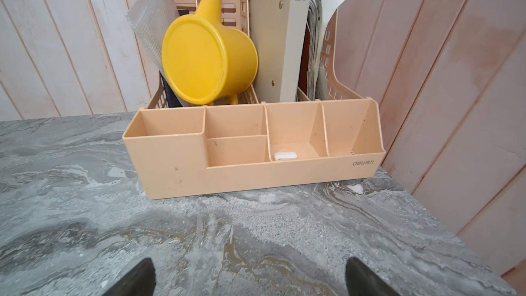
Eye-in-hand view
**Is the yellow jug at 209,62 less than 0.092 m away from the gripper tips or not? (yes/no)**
no

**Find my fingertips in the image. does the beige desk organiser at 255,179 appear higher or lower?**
higher

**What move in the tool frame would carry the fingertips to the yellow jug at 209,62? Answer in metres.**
0.056 m left / 0.077 m up / 0.204 m forward

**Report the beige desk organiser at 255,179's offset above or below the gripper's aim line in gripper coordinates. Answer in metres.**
0.057 m down

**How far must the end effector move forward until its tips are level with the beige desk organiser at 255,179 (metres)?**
approximately 0.166 m

